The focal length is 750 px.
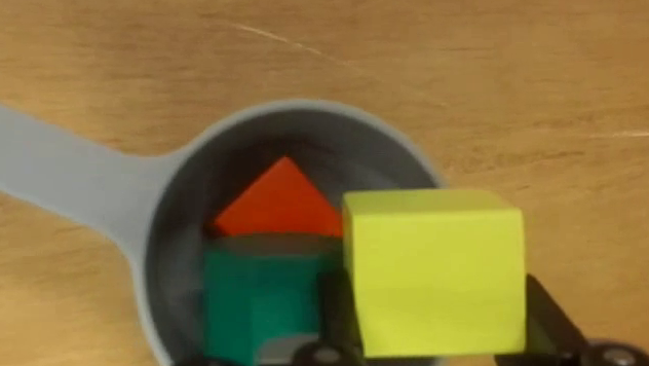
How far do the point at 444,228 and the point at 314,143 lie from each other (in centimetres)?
7.3

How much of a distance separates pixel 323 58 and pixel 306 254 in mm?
93

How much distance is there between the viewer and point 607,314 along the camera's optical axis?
10.95 inches

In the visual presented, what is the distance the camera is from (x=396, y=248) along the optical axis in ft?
0.505

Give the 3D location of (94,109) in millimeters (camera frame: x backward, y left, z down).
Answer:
(-232, 71, -23)

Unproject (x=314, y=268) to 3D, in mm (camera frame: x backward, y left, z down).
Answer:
(-179, 2, 21)

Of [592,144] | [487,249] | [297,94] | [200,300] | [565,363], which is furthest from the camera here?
[592,144]

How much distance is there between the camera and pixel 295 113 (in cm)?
19.2

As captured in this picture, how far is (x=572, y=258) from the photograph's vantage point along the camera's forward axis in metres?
0.275

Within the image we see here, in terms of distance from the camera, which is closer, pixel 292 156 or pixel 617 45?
pixel 292 156

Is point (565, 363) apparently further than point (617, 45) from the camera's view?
No

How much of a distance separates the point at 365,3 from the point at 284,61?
1.36 inches

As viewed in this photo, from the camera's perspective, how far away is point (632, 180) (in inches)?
11.18

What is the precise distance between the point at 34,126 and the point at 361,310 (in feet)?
0.283

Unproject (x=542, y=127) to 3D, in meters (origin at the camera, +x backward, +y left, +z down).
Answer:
(-0.275, -0.077, -0.019)

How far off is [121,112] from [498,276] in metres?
0.133

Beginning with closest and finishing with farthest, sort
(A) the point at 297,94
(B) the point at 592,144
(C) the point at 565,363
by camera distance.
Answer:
(C) the point at 565,363
(A) the point at 297,94
(B) the point at 592,144

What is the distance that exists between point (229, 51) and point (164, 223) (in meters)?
0.070

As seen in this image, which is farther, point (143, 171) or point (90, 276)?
point (90, 276)

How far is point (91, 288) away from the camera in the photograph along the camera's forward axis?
8.97 inches

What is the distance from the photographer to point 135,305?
0.231m

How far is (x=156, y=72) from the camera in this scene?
0.781 feet

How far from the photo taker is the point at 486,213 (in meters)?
0.157
